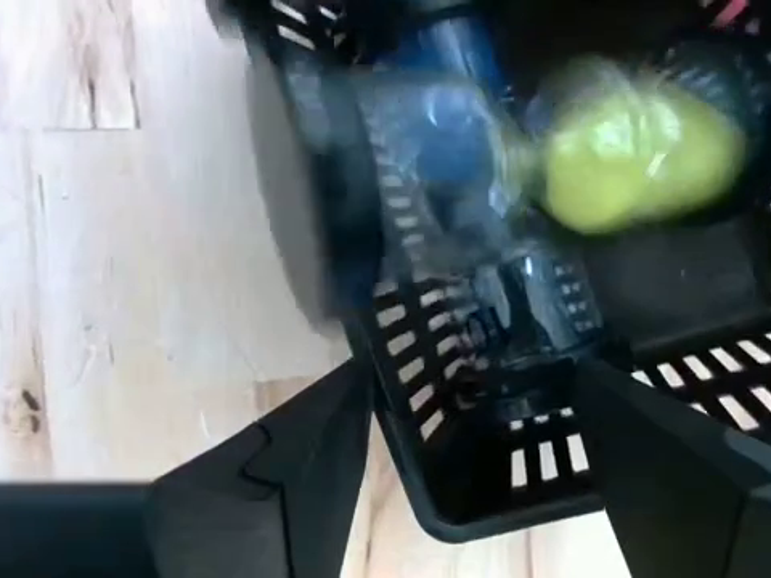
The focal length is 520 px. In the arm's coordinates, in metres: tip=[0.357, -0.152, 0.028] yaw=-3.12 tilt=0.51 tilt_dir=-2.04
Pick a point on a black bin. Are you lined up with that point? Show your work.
Black bin: pixel (768, 305)
Where the gripper would land: (454, 376)
Error right in the image ~ 0.088 m
Error up in the image ~ 0.018 m
Image right, in the arm's axes = (cos(yaw), sin(yaw)) = (cos(-3.12), sin(-3.12)) = (-1.000, -0.022)
Image up, in the arm's axes = (-sin(yaw), cos(yaw)) = (0.022, -1.000)
Move = error right * image right + error up * image up = 0.088 * (-1.000, -0.022) + 0.018 * (0.022, -1.000) = (-0.088, -0.020) m
New position = tip + move = (0.357, -0.152) + (-0.088, -0.020) = (0.269, -0.172) m
Length of the move = sqrt((-0.088)**2 + (-0.020)**2) = 0.090 m
Lined up (within 0.02 m)? 0.090 >= 0.02, so no
